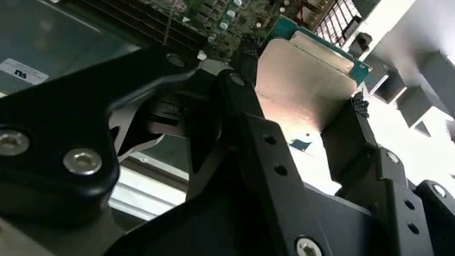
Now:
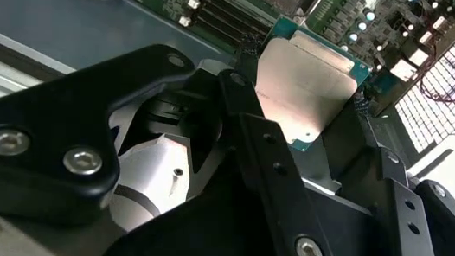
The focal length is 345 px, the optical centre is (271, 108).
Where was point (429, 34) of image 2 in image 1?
[308, 9]
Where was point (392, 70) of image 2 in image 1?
hidden
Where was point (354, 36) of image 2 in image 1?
[231, 13]
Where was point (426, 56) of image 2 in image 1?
hidden
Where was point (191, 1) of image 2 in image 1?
out of view
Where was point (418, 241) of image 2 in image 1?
on the gripper
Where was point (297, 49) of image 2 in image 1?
moved
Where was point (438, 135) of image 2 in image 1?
hidden
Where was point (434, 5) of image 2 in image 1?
out of view
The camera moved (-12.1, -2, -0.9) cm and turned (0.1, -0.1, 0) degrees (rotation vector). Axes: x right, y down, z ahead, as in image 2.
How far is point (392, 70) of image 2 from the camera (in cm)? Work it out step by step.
In image 1: hidden, so can't triangulate
Estimated depth ~ 34.1 cm
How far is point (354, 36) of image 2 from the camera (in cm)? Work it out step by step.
In image 1: (231, 13)
Lens distortion: small
Corrected for the turn = (231, 13) rotated by (-0.1, 0.1, 0) degrees = (232, 14)
Disparity in x = 232 - 354 = -122 px
Pixels from centre = 232 - 271 = -39 px
Depth = (focal length * move right - pixels from centre * move ahead) / disparity = (345 * (-12.1) - (-39) * (-0.9)) / (-122) = (-4174.5 - 35.1) / (-122) = -4209.6 / (-122) = 34.5 cm
